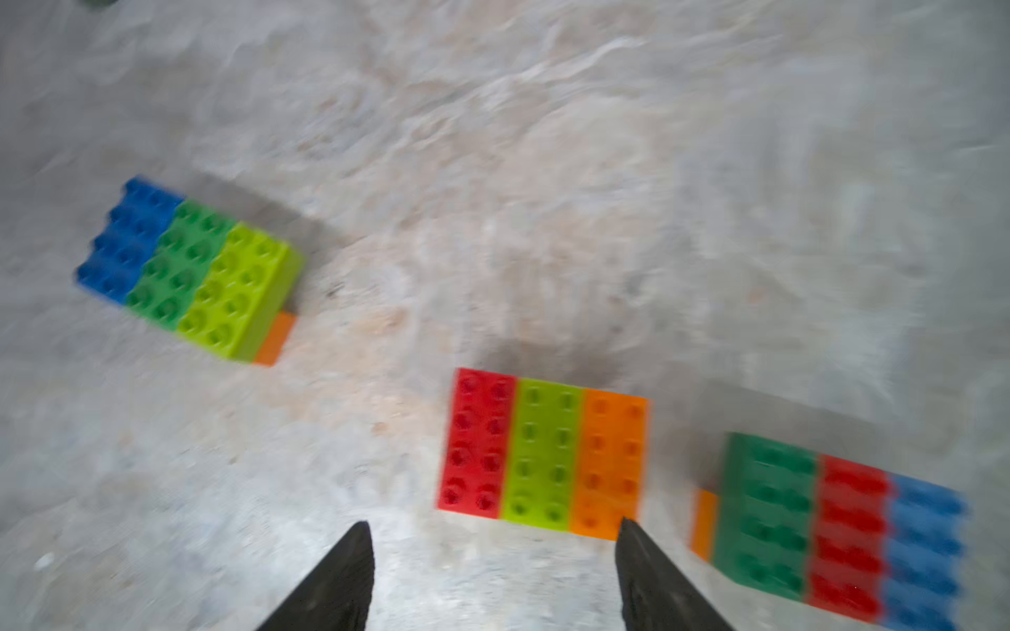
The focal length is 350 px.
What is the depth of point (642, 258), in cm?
22.7
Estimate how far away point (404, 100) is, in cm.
25.1
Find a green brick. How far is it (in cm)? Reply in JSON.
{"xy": [548, 404], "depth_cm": 17.2}
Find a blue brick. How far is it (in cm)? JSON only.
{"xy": [142, 215], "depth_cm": 20.6}
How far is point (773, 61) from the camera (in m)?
0.246
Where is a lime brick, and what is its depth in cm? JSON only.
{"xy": [226, 323], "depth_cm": 18.9}
